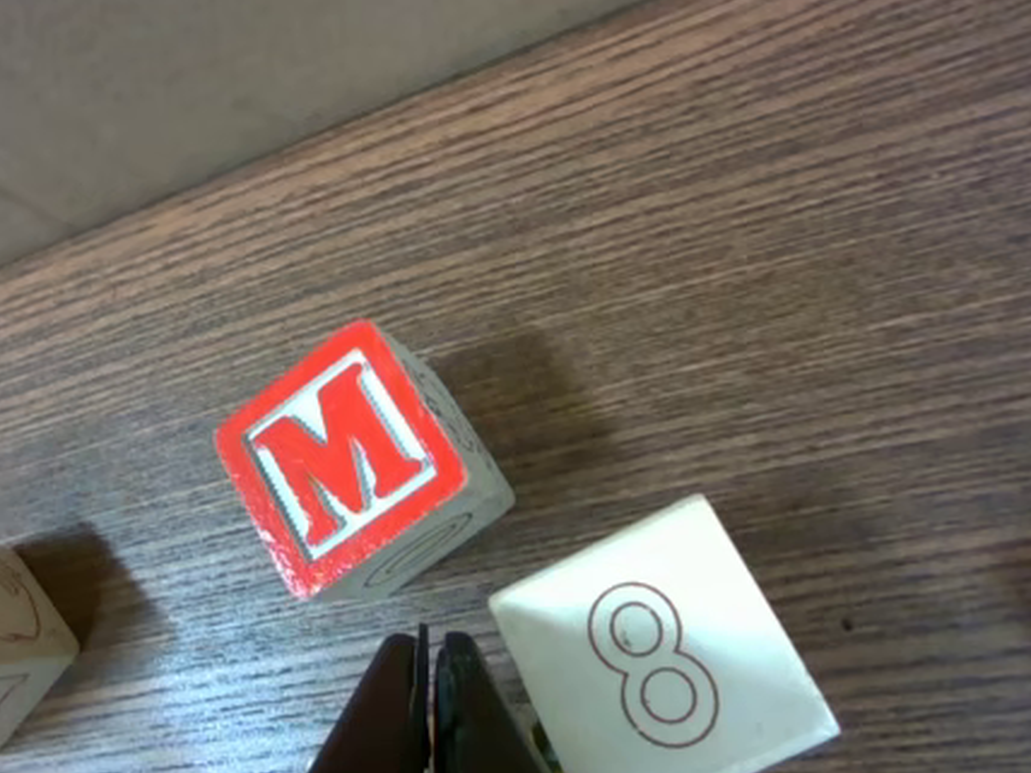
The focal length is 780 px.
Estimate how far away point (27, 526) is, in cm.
16.2
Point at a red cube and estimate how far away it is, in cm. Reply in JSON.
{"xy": [360, 468], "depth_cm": 10.8}
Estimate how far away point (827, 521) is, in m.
0.117
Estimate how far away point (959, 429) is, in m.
0.115
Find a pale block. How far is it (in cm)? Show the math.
Location: (670, 687)
Edges: (546, 724), (770, 612)
Size in the image = sqrt((770 - 546)^2 + (724 - 612)^2) = 250 px
True size: about 2.9 cm
Distance = focal length * true size / size in the image = 780 * 2.9 / 250 = 9.0 cm
